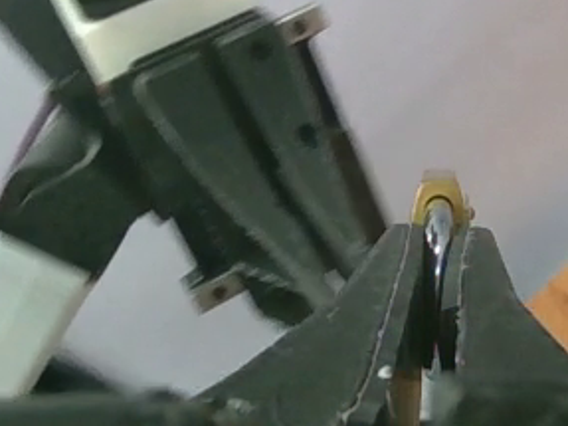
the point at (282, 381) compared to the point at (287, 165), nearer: The point at (282, 381).
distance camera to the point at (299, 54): 303mm.
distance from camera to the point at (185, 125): 282mm.
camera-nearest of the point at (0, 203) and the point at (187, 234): The point at (187, 234).
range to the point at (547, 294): 794mm.
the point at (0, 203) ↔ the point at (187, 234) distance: 134mm.
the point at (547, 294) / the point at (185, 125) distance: 594mm.
